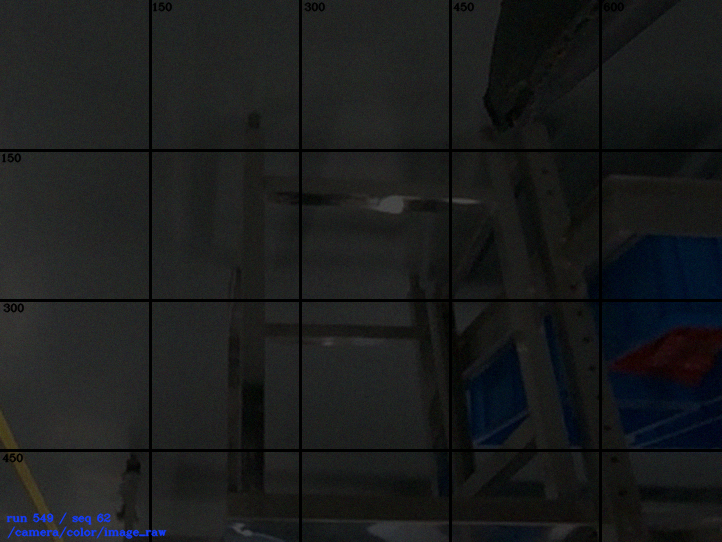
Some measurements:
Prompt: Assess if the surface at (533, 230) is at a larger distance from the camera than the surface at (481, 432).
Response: no

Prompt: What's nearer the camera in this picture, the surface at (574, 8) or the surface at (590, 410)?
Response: surface at (574, 8)

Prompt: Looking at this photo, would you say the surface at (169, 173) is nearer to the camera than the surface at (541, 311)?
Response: no

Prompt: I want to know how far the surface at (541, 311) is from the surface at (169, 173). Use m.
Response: 0.80

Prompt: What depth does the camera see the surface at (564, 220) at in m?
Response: 1.46

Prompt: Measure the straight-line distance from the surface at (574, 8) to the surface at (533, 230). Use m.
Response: 1.48

